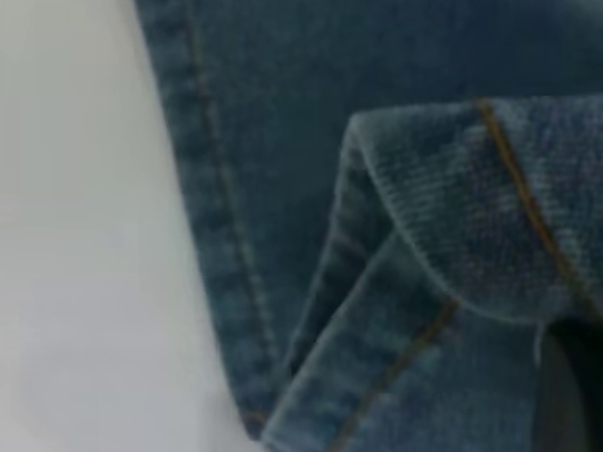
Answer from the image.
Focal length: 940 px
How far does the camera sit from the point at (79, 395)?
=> 29.7 cm
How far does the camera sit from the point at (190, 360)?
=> 29.4 cm
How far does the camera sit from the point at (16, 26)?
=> 31.0 cm
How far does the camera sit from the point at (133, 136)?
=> 30.3 cm
